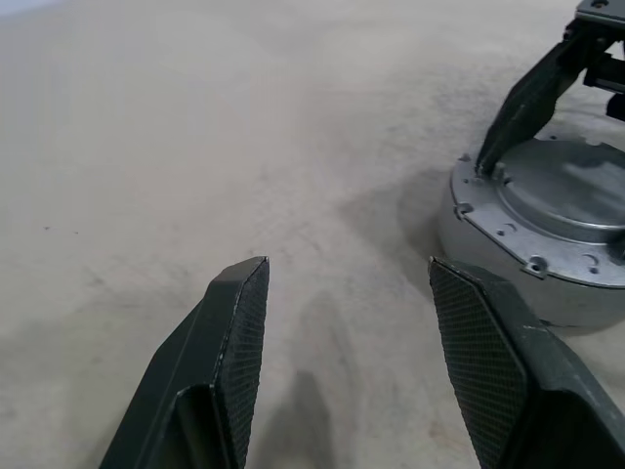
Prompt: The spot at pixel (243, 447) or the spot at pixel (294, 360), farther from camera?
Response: the spot at pixel (294, 360)

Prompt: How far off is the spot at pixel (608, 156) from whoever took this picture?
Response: 172 mm

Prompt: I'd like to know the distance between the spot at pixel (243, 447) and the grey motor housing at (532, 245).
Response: 130 mm

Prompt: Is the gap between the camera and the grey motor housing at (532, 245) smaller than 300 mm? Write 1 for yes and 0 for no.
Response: 1

